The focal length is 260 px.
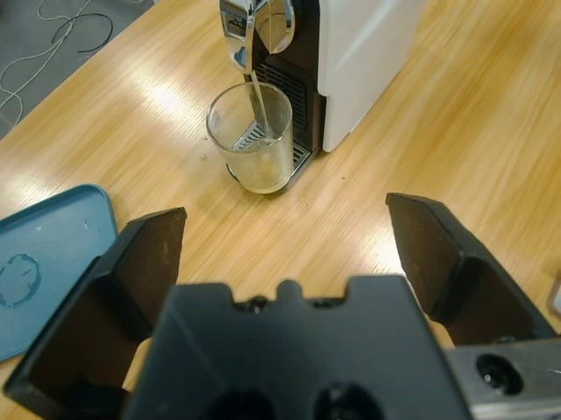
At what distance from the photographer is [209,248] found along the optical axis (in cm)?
29.9

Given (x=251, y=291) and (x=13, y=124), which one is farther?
(x=13, y=124)

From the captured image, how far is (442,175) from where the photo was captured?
30.3 cm

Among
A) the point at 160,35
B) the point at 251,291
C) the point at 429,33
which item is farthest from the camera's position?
the point at 160,35

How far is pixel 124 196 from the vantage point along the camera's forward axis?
0.327 meters

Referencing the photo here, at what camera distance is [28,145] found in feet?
1.194

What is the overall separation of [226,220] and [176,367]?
27.0cm

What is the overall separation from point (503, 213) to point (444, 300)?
27.9 cm

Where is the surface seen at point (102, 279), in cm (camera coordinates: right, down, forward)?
(-5.0, 1.4, 7.0)

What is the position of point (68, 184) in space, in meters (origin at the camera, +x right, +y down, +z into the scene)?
(-0.286, -0.056, 0.339)

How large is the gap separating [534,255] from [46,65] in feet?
7.793

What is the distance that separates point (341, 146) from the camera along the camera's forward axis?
32.6 centimetres

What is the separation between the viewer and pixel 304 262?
0.935ft

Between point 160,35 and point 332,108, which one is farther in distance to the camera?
point 160,35

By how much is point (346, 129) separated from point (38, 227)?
0.402 metres

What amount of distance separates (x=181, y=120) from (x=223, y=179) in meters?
0.114

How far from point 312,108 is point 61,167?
34.7cm

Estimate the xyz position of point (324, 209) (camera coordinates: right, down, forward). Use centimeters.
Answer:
(4.5, -2.0, 30.2)

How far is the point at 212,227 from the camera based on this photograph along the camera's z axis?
0.306 metres

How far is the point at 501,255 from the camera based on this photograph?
270mm

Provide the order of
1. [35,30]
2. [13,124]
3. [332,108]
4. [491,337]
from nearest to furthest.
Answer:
[491,337] → [332,108] → [13,124] → [35,30]

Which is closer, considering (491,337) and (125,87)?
(491,337)

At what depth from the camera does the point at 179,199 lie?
12.64 inches
